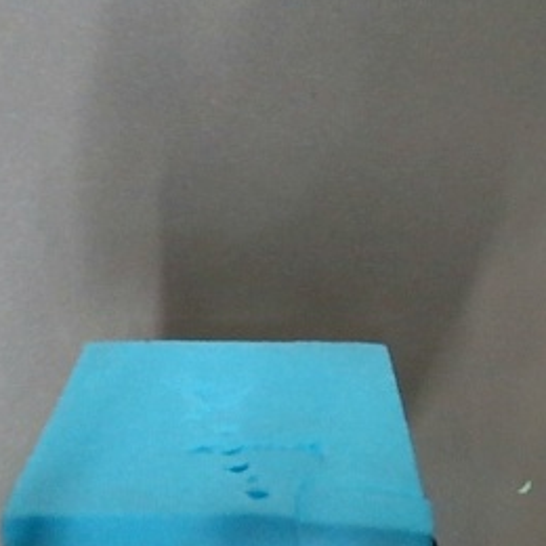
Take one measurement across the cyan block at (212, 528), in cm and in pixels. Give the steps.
Actual size ≈ 6.0 cm
Endpoints: (3, 528), (431, 528)
Apparent size = 431 − 3 = 428 px
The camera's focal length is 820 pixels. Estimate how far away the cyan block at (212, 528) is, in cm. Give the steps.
Depth = focal length × actual size / apparent size = 820 × 6.0 / 428 = 11.5 cm
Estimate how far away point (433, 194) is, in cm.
20.4
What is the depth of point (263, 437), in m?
0.13
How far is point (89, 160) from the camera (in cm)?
19.0
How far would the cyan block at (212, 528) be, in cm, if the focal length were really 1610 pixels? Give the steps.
Depth = focal length × actual size / apparent size = 1610 × 6.0 / 428 = 22.6 cm
